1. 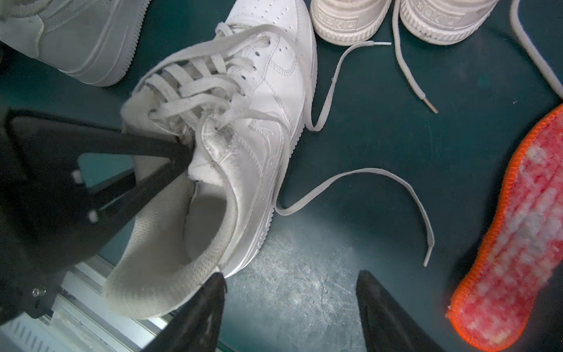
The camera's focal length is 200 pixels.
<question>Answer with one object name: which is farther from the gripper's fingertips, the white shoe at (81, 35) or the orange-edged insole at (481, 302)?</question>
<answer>white shoe</answer>
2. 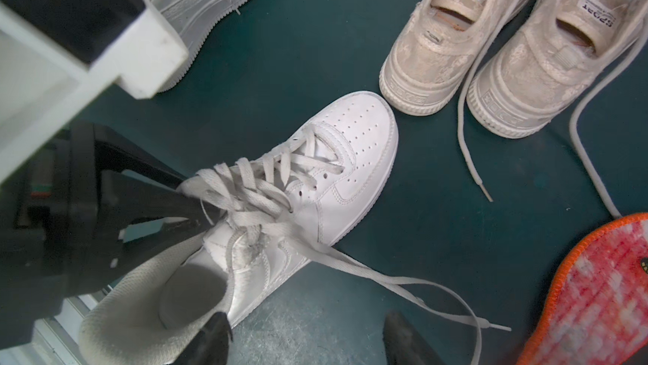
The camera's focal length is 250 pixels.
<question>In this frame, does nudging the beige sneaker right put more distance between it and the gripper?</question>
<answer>Yes</answer>
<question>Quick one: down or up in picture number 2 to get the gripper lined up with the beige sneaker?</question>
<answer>up</answer>
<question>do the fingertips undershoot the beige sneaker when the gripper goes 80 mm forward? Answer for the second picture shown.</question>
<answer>Yes</answer>
